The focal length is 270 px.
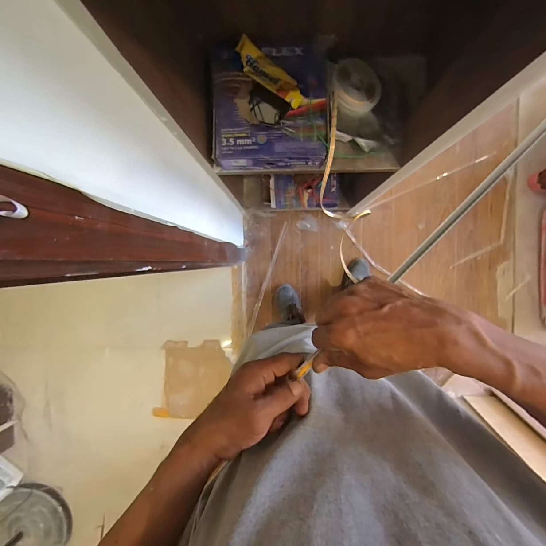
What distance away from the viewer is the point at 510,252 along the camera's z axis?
3.998 feet

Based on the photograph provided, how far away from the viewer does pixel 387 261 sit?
1277 millimetres

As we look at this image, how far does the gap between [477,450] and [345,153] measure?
658 millimetres

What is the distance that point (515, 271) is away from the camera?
121.9 cm

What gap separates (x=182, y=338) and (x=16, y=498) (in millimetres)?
1089

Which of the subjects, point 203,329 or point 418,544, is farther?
point 203,329

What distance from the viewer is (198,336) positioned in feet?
4.58

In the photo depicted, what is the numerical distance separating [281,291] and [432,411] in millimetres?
938

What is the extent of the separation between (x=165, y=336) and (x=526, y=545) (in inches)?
55.63

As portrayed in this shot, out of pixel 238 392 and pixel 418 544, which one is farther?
pixel 238 392

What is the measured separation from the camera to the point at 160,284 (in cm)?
136.2

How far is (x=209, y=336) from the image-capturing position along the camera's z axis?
1392 millimetres

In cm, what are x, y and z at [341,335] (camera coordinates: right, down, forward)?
(6.1, 5.5, 23.9)

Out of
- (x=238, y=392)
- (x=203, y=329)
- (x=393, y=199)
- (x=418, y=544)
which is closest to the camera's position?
(x=418, y=544)

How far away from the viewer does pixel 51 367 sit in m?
1.35

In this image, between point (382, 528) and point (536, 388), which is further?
point (536, 388)

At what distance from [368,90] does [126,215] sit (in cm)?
62.5

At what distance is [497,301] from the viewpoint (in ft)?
4.07

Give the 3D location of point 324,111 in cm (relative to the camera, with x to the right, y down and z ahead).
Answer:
(11.6, -36.8, 61.2)

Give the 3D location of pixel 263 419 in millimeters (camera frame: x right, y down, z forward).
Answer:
(-9, 138, 255)

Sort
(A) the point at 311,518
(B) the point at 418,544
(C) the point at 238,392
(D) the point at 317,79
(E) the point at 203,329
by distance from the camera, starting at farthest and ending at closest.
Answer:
(E) the point at 203,329, (D) the point at 317,79, (C) the point at 238,392, (A) the point at 311,518, (B) the point at 418,544

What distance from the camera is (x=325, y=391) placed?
332 mm
